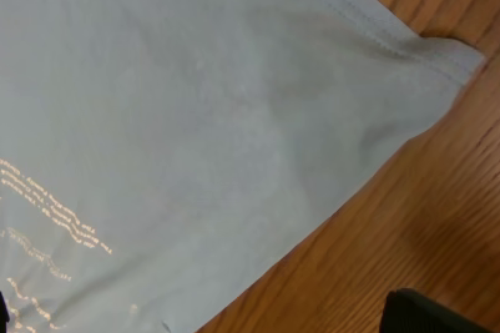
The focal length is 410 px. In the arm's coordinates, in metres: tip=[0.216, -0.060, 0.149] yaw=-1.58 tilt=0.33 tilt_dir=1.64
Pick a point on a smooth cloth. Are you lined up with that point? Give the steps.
Smooth cloth: at (110, 106)
Where the gripper would land: (287, 106)
Error right in the image ≈ -0.116 m
Error up in the image ≈ -0.014 m
Image right, in the arm's axes = (cos(yaw), sin(yaw)) = (cos(-1.58), sin(-1.58)) = (-0.009, -1.000)
Image up, in the arm's axes = (-sin(yaw), cos(yaw)) = (1.000, -0.009)
Move = error right × image right + error up × image up = -0.116 × (-0.009, -1.000) + (-0.014) × (1.000, -0.009) = (-0.013, 0.116) m
Target = tip + move = (0.216, -0.060) + (-0.013, 0.116) = (0.203, 0.056) m
Length of the move = √((-0.013)² + 0.116²) = 0.117 m
Lined up (within 0.02 m)? 0.117 ≥ 0.02, so no
